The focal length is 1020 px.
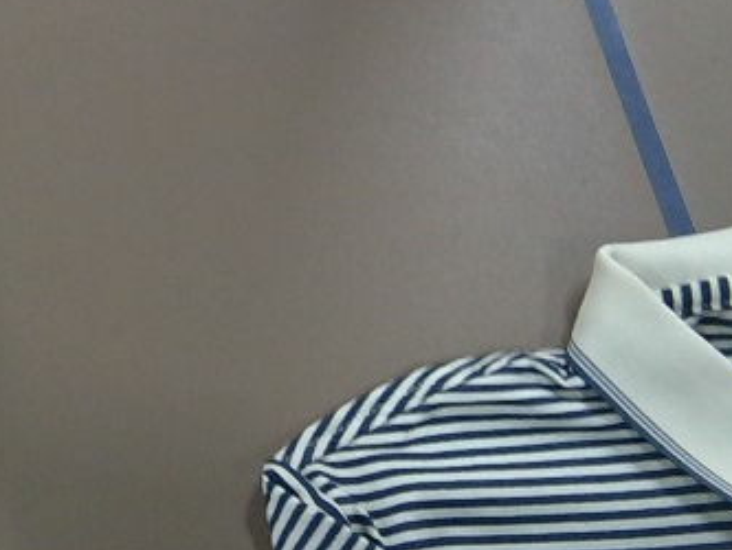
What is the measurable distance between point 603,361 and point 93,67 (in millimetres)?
227

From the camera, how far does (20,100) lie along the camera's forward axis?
39.7cm

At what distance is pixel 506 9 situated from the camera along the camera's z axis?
42.8 cm

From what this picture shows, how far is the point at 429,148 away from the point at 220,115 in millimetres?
83

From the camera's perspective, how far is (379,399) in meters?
0.365

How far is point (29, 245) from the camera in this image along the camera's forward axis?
376mm

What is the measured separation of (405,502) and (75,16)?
0.771 ft

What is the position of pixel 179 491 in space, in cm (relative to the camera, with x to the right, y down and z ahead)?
(-6.4, 7.5, 35.0)

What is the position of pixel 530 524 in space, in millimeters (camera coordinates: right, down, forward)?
(55, 84, 357)

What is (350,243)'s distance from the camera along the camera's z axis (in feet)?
1.271

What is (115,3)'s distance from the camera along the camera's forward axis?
41.6 centimetres

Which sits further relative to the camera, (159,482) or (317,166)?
(317,166)

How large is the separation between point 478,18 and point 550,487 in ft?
0.620

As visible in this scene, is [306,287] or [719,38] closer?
[306,287]

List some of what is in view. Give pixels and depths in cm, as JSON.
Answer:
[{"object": "collar", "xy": [728, 383], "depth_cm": 37.8}]

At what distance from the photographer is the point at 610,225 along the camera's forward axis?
401 millimetres

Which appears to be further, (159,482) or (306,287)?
(306,287)

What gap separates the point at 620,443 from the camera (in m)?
0.371
